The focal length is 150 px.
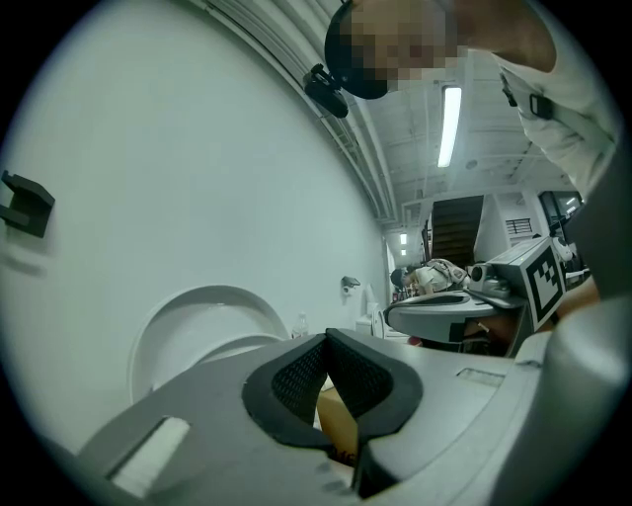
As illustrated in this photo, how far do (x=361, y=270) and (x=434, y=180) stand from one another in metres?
2.305

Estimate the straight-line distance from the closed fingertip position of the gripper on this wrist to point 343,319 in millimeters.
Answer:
1247

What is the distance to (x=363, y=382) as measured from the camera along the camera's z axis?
0.203 feet

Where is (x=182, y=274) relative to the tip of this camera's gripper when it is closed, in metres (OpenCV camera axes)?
(-0.422, 0.010, 0.242)

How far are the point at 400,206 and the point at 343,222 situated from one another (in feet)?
7.383

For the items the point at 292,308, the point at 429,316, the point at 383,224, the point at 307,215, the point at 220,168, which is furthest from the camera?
the point at 383,224

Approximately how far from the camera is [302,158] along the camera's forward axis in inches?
39.79

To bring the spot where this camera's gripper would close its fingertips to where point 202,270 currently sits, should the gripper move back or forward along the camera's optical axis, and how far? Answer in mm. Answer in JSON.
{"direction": "forward", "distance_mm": 300}

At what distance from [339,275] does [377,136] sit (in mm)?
1602

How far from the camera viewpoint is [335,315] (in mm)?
1112

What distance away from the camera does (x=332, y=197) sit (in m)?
1.369

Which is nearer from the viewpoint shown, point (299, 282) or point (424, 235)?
point (299, 282)

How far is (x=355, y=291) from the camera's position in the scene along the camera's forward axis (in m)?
1.590

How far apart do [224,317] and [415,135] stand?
2.622 m

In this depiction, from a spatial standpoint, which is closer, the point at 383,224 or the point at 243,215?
the point at 243,215

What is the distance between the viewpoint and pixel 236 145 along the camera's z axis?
0.538m

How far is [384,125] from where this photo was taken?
1.459 meters

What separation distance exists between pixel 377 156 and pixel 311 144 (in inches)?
38.19

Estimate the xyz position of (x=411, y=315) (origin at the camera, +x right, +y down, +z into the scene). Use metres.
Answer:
(0.088, 0.060, 0.124)

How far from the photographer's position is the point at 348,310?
1334mm

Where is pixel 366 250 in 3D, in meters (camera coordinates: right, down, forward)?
(0.725, -0.042, 2.229)

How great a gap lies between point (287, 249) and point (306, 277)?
21.6 centimetres

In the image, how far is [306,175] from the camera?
1026 mm

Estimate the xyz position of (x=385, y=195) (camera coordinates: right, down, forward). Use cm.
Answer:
(120.1, -106.1, 248.7)

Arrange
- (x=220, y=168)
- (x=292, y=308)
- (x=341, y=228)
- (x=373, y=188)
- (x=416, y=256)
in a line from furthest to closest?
(x=416, y=256), (x=373, y=188), (x=341, y=228), (x=292, y=308), (x=220, y=168)

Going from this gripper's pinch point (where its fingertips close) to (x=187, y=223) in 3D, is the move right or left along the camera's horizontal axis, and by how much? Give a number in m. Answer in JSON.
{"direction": "left", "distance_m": 0.429}
